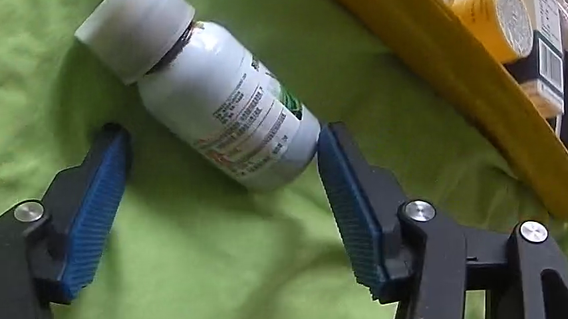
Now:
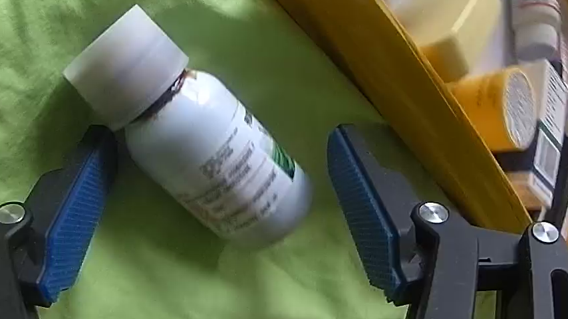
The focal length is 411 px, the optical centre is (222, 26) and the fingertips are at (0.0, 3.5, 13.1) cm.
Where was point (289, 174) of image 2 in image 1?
[297, 115]
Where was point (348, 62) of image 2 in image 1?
out of view
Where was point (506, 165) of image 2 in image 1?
[514, 74]
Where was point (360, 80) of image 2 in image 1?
[357, 10]
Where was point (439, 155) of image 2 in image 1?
[448, 73]
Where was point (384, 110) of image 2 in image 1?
[387, 37]
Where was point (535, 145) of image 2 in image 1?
[537, 54]
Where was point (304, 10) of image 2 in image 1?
out of view
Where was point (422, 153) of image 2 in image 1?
[431, 75]
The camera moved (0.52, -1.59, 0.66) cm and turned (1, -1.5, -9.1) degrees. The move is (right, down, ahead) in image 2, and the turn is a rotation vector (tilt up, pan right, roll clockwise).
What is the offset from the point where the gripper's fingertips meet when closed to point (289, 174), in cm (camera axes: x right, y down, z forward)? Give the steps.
Match in image 1: (297, 115)
Lens distortion: too large to triangulate
Depth by eye: about 10.8 cm
Right of the camera: about 1.9 cm
Down from the camera: about 4.1 cm
Offset = (right, down, depth) - fingertips = (1.9, 4.1, 10.8) - (0.0, 3.5, 13.1) = (1.9, 0.6, -2.3) cm
If I closed now, would that point be between the fingertips? yes
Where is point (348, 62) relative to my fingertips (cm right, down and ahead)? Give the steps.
Match in image 1: out of view, so can't triangulate
Depth by eye: about 14.2 cm
Right of the camera: about 4.5 cm
Down from the camera: about 1.3 cm
Offset = (right, down, depth) - fingertips = (4.5, 1.3, 14.2) - (0.0, 3.5, 13.1) = (4.5, -2.2, 1.1) cm
If I closed now, would that point be between the fingertips? no
